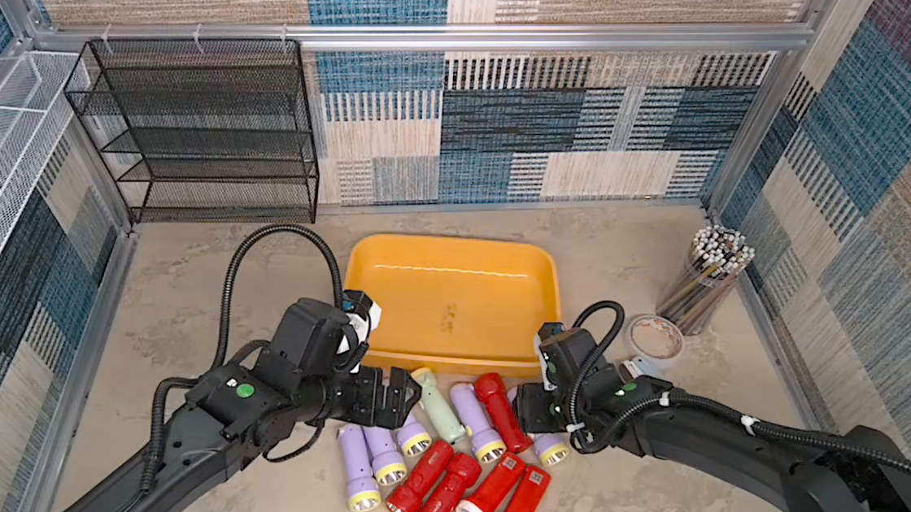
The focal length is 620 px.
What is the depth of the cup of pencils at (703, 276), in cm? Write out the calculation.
Edge pixels: (671, 324), (735, 229)
True size ≈ 18.5 cm
Size in the image = √((735 - 671)² + (324 - 229)²) = 115 px
Distance from the camera = focal length · true size / size in the image = 620 · 18.5 / 115 = 99.7 cm
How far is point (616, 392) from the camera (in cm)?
67.5
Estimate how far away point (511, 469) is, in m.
0.86
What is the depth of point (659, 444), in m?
0.62
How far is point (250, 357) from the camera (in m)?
0.61
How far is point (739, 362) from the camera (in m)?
1.00
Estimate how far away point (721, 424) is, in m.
0.56
